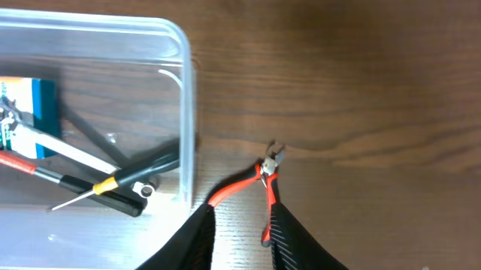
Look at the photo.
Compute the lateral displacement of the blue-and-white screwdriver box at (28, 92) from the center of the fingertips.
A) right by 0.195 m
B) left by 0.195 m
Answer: B
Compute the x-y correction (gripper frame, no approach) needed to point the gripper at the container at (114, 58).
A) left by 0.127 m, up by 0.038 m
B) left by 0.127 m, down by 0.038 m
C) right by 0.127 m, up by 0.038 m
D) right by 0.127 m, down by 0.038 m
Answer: A
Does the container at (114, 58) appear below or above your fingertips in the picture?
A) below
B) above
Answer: B
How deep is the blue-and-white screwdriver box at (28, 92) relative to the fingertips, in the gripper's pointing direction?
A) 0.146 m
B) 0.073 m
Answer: A
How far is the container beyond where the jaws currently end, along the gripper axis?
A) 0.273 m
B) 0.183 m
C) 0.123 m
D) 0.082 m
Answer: B
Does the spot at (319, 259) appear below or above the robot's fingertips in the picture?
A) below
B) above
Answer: A
